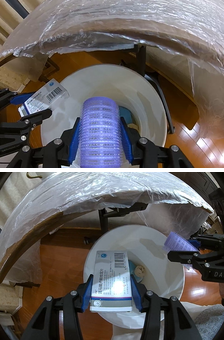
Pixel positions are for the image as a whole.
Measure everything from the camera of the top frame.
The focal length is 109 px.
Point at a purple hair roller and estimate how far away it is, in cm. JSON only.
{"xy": [101, 133], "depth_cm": 8.8}
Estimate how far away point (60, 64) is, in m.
1.449
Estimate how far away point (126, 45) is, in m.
0.062
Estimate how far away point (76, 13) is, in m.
0.084
